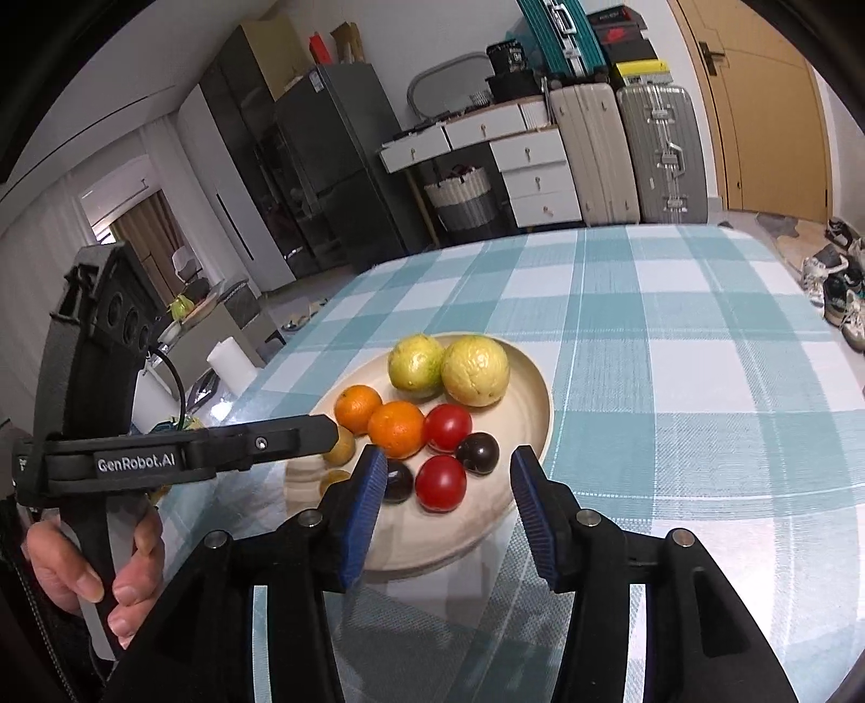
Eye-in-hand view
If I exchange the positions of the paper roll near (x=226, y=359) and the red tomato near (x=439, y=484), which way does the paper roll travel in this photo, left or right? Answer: Right
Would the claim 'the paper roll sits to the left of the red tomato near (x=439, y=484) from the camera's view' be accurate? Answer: Yes
